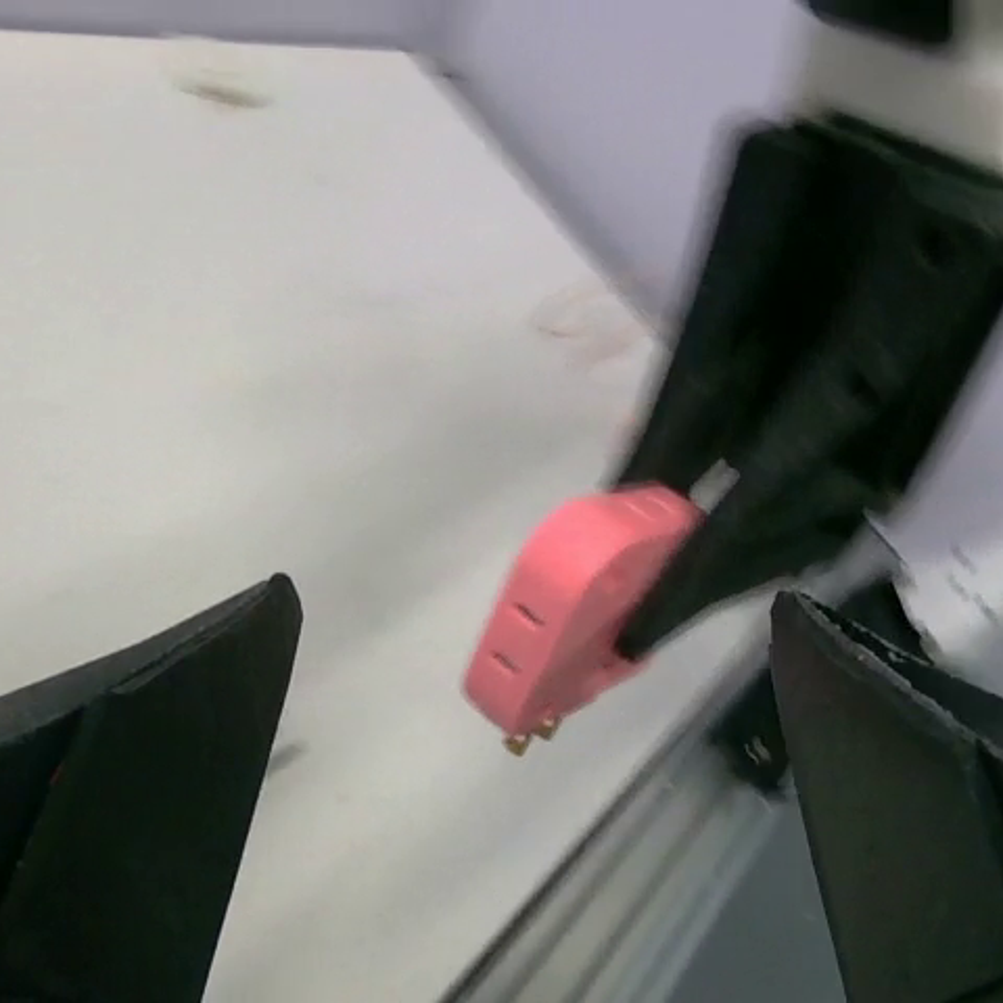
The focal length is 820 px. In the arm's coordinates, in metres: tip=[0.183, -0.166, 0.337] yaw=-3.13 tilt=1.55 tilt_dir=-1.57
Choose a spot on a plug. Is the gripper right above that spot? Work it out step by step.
Plug: pixel (573, 607)
Going straight down, the gripper lands at: (174, 920)
Gap right in the image ≈ 0.016 m
Gap up in the image ≈ 0.011 m
Image right, in the arm's axes = (cos(yaw), sin(yaw)) = (cos(-3.13), sin(-3.13)) = (-1.000, -0.012)
Image up, in the arm's axes = (-sin(yaw), cos(yaw)) = (0.012, -1.000)
Move = gap right × image right + gap up × image up = 0.016 × (-1.000, -0.012) + 0.011 × (0.012, -1.000) = (-0.016, -0.011) m
New position = tip + move = (0.183, -0.166) + (-0.016, -0.011) = (0.167, -0.177) m
Length of the move = √((-0.016)² + (-0.011)²) = 0.019 m
Lined up (within 0.02 m)? 0.019 < 0.02, so yes
